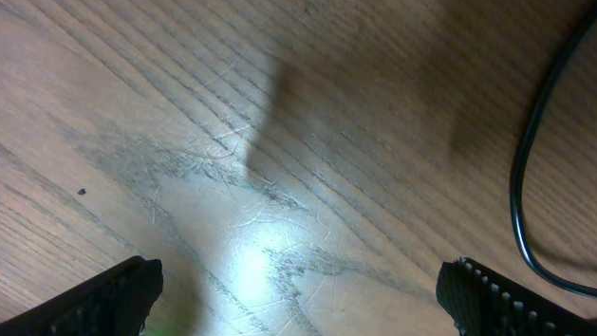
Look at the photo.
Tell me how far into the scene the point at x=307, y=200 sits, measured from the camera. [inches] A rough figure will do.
I'd say 6 inches.
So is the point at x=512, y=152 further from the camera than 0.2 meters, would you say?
No
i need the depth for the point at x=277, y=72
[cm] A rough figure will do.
Depth: 13 centimeters.
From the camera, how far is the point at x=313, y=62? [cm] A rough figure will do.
Looks like 12 centimeters.
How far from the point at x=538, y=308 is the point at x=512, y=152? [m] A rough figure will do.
~0.08 meters
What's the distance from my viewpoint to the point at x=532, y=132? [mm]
Somewhere near 121 millimeters.
